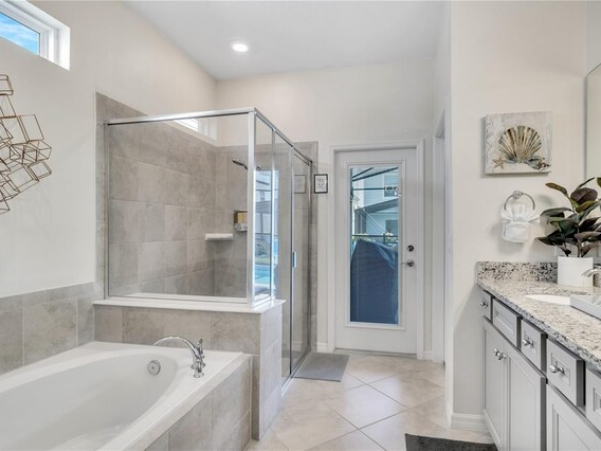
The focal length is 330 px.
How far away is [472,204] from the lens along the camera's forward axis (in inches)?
77.6

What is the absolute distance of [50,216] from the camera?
6.19 ft

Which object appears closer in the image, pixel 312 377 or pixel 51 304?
pixel 51 304

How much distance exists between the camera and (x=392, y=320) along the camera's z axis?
3.18m

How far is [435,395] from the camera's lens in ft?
7.82

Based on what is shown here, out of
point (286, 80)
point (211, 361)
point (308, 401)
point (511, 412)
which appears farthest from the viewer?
point (286, 80)

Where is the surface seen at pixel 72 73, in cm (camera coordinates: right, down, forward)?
(-134, -89, 201)

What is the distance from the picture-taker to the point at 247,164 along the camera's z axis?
88.8 inches

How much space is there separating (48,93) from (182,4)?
1.14m

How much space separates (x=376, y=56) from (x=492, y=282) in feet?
7.47

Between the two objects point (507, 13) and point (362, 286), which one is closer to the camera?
point (507, 13)

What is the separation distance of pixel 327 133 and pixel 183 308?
83.0 inches

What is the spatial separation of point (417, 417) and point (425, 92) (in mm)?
2690

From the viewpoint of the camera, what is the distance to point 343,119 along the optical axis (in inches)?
127

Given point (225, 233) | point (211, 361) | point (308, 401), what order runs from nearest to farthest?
point (211, 361)
point (308, 401)
point (225, 233)

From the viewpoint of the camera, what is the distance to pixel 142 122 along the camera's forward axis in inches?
92.4

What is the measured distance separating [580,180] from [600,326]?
48.0 inches

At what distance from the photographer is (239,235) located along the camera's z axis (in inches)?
102

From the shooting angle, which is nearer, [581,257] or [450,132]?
[581,257]

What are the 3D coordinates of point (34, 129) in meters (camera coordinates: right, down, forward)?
(-1.39, -0.50, 1.80)

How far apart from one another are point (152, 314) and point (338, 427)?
4.36 feet

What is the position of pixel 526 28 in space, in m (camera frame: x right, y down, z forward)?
(1.35, -1.18, 1.92)

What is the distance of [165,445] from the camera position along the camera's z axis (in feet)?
3.99
